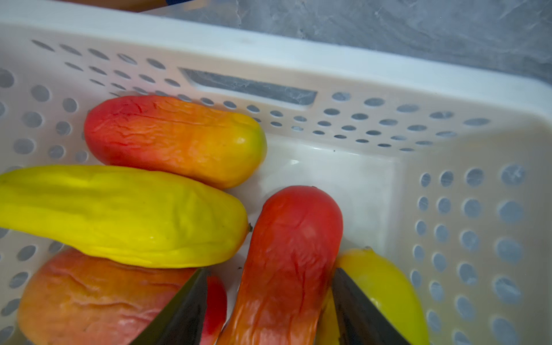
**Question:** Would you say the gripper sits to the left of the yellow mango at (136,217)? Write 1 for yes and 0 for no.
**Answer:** 0

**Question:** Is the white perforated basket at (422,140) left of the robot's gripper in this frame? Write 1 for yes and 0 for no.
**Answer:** 0

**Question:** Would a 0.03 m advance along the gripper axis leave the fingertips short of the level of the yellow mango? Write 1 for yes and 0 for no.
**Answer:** 0

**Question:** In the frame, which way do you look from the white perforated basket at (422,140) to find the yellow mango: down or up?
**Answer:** down

